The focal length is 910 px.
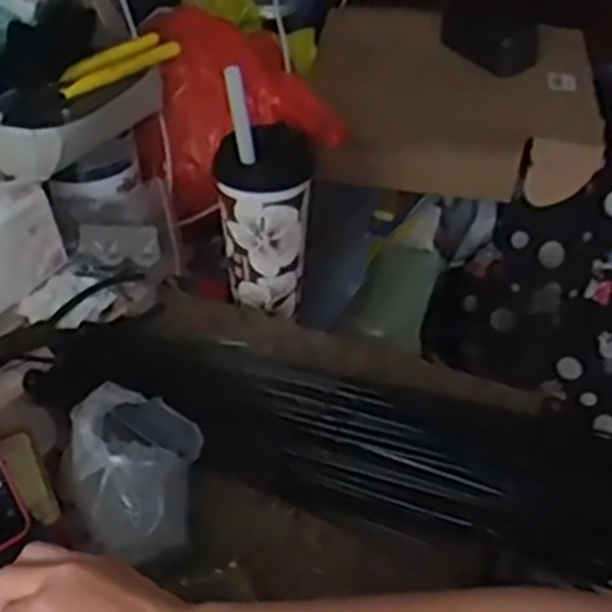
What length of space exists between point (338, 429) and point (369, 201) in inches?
20.87

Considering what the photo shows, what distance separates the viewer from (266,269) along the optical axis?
2.721 feet

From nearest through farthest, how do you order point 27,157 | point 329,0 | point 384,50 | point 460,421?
point 460,421 < point 27,157 < point 384,50 < point 329,0

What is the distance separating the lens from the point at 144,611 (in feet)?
1.454

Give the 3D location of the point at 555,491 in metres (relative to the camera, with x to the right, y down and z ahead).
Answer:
(0.167, 0.125, 0.622)

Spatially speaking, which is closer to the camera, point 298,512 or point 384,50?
point 298,512

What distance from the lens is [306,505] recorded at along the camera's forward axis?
629 mm

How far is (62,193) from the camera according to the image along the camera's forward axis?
0.869 m

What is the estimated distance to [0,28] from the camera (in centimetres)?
90.0

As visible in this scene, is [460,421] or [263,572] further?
[460,421]

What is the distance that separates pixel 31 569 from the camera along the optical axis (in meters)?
0.459

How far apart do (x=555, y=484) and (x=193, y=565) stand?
251 mm

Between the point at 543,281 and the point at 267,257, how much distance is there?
698 millimetres

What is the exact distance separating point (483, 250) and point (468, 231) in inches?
1.48

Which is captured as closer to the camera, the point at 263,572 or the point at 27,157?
the point at 263,572

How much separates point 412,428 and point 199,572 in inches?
7.40

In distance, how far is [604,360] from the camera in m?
1.430

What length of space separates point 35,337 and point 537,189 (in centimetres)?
59.7

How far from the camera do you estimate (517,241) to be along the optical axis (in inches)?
54.74

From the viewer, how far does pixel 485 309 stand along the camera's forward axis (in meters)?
1.437

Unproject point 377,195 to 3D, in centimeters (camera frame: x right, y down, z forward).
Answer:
(8.6, -13.3, 113.6)

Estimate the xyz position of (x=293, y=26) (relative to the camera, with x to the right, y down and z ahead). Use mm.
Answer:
(-18, -351, 1179)

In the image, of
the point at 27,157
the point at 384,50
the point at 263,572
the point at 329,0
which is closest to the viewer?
the point at 263,572
